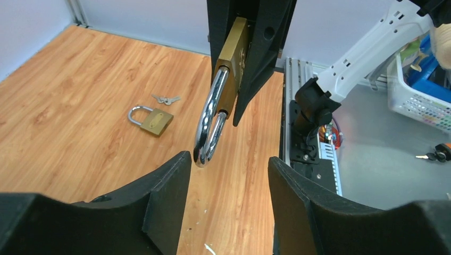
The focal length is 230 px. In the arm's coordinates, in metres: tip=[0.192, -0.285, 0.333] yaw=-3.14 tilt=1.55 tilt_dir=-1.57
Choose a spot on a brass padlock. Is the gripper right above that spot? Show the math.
Brass padlock: at (155, 123)
Spot straight below the gripper: (211, 254)
Offset right in the image ≈ -0.149 m
Offset up in the image ≈ 0.261 m
Image right, in the arm's axes = (cos(yaw), sin(yaw)) = (cos(-3.14), sin(-3.14)) = (-1.000, -0.002)
Image up, in the arm's axes = (-sin(yaw), cos(yaw)) = (0.002, -1.000)
Move = offset right * image right + offset up * image up = -0.149 * (-1.000, -0.002) + 0.261 * (0.002, -1.000) = (0.150, -0.261) m
Target = tip + move = (0.192, -0.285) + (0.150, -0.261) = (0.342, -0.546) m
Distance to move = sqrt(0.150^2 + (-0.261)^2) = 0.301 m
Lined up (within 0.02 m)? 0.301 >= 0.02, so no
